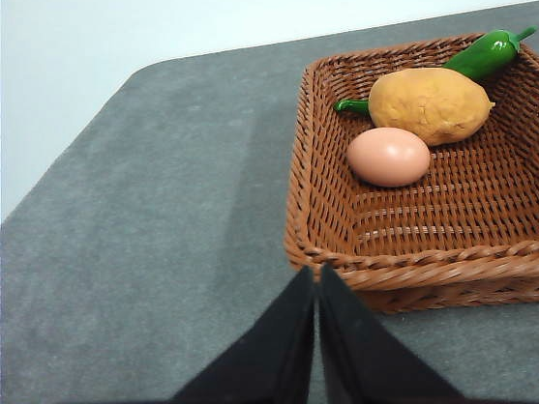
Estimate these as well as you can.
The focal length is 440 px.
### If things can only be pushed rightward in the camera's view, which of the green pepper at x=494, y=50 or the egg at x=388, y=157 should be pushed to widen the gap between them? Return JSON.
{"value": "the green pepper"}

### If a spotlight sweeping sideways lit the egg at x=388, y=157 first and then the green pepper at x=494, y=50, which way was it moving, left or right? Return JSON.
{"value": "right"}

